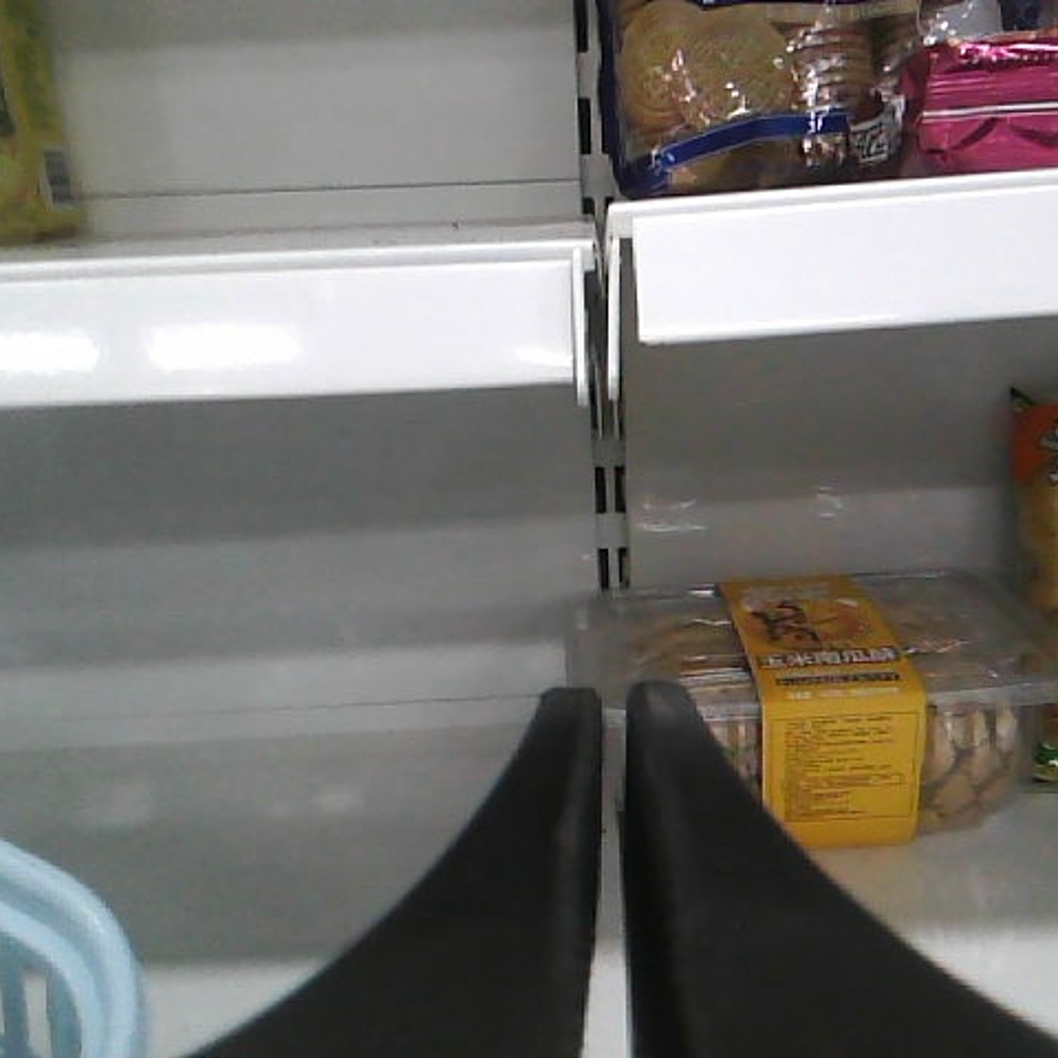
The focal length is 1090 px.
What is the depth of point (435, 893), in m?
0.078
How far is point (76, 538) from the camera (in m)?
0.638
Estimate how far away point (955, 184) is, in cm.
24.6
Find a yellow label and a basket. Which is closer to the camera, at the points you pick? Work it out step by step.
Yellow label: at (840, 693), depth ≈ 48.8 cm
Basket: at (18, 959), depth ≈ 28.3 cm
Comparison: 28.3 < 48.8
Answer: basket
